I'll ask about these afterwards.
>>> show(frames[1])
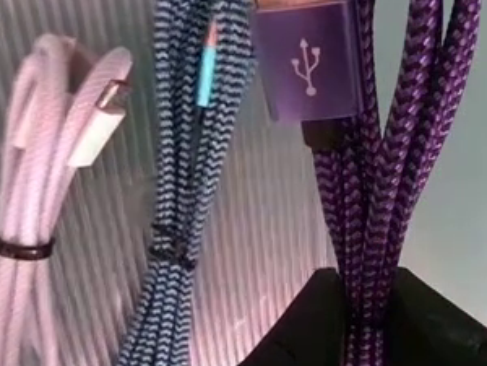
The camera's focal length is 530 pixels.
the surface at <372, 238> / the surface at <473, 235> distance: 14.7 cm
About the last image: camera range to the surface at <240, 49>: 13.6 cm
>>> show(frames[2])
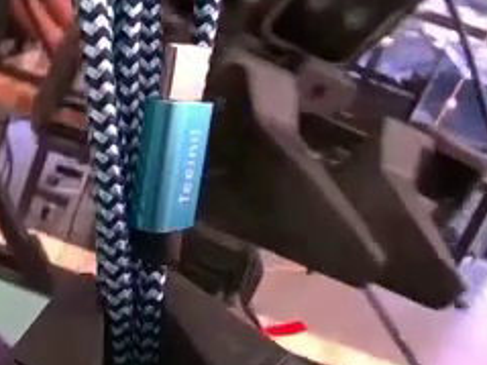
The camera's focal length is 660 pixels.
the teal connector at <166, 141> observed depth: 8.6 cm
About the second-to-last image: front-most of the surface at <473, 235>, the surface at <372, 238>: the surface at <372, 238>
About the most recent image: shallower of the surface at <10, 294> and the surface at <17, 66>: the surface at <10, 294>
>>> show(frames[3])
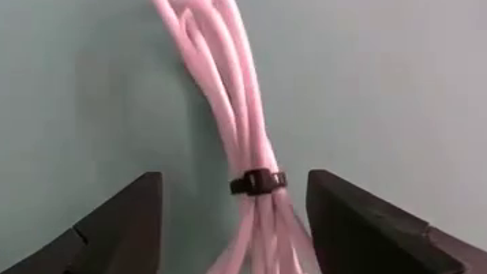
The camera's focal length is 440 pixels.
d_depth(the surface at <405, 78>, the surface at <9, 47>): 4.7 cm
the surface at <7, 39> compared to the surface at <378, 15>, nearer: the surface at <7, 39>
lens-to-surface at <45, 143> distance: 12.2 cm
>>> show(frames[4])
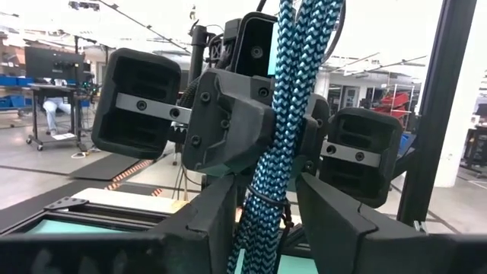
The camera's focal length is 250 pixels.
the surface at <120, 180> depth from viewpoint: 270.1 cm
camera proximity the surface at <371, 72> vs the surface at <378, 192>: the surface at <378, 192>
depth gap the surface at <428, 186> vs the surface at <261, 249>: 33.8 cm
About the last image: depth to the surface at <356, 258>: 6.2 cm
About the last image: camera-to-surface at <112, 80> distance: 14.8 cm
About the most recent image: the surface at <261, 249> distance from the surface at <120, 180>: 297.7 cm
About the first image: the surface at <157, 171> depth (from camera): 14.8 cm
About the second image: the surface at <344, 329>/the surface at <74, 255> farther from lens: the surface at <344, 329>
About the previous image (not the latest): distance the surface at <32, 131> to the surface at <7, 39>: 2.8 cm
